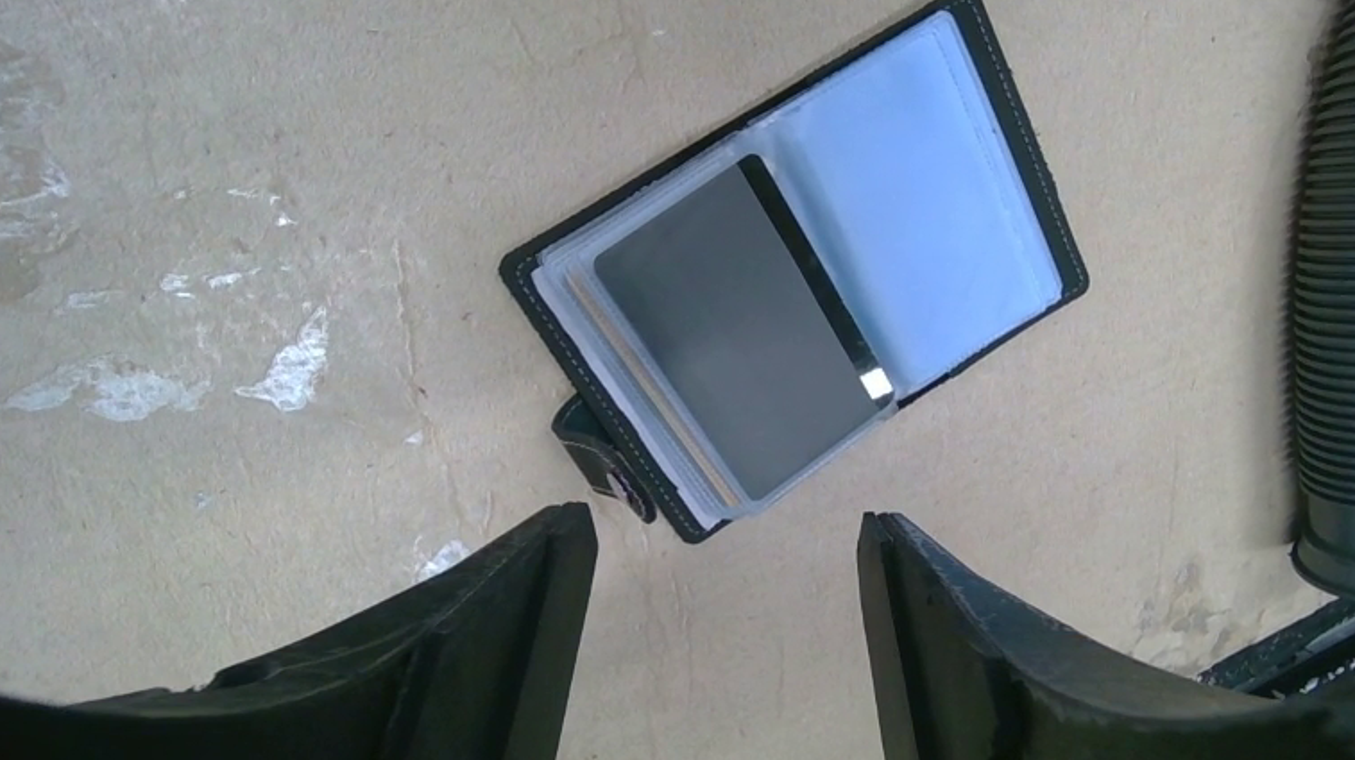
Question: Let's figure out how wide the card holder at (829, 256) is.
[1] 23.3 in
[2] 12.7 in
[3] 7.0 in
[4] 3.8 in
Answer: 4

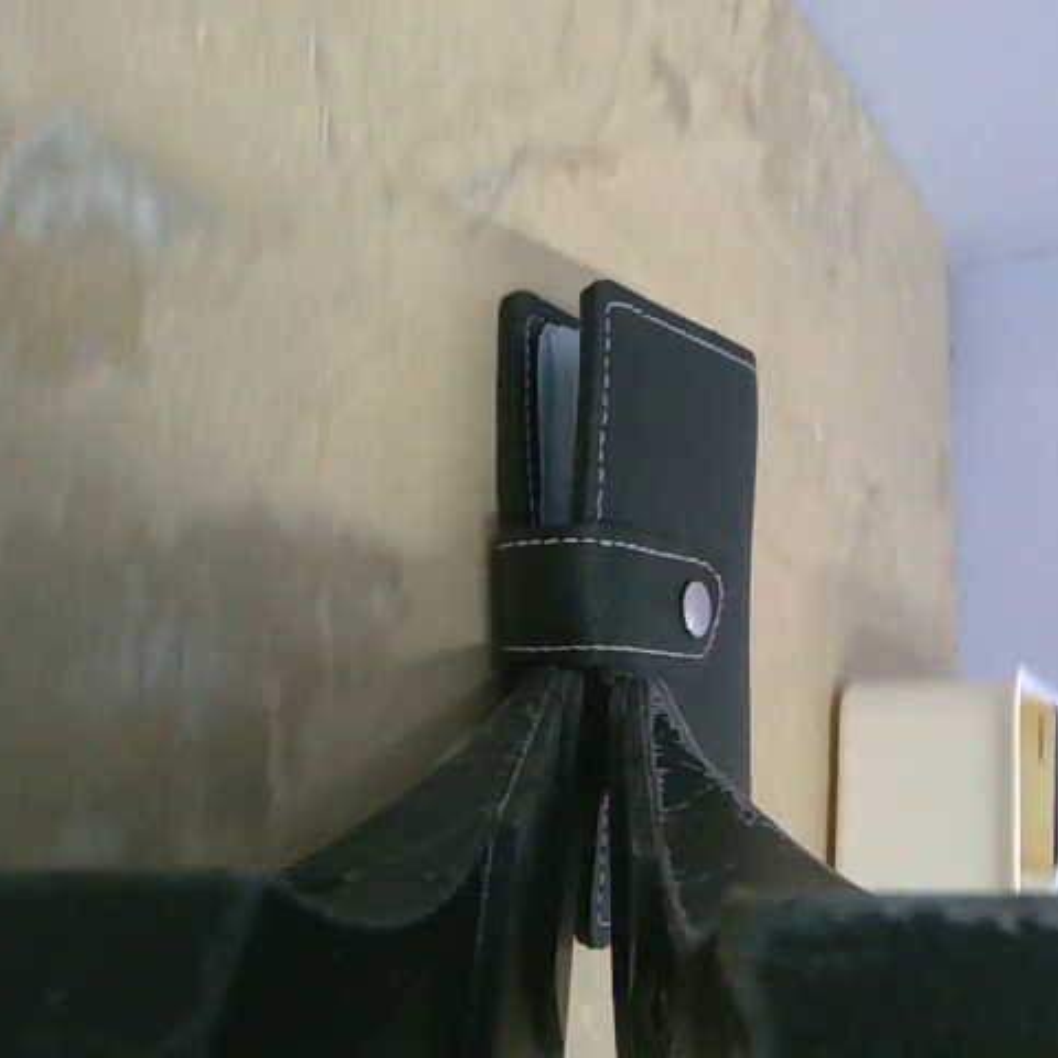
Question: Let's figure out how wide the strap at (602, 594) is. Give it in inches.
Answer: 0.9 in

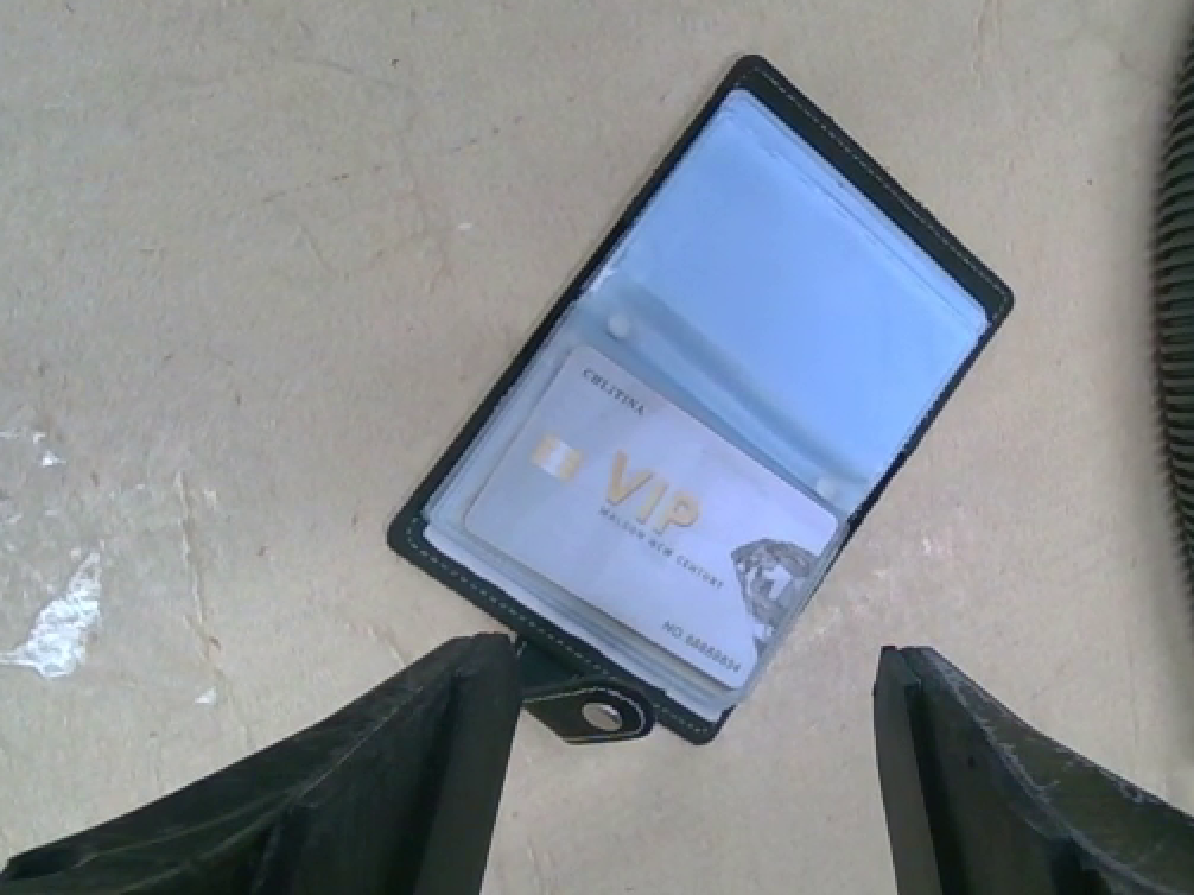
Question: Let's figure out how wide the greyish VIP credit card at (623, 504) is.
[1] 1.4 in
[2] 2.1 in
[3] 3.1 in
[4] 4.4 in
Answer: 2

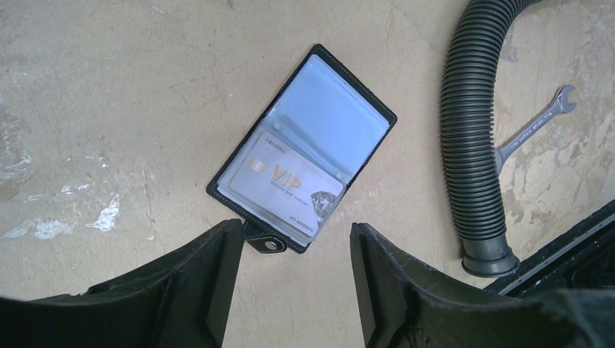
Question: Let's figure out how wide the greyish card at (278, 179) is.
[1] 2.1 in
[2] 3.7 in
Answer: 1

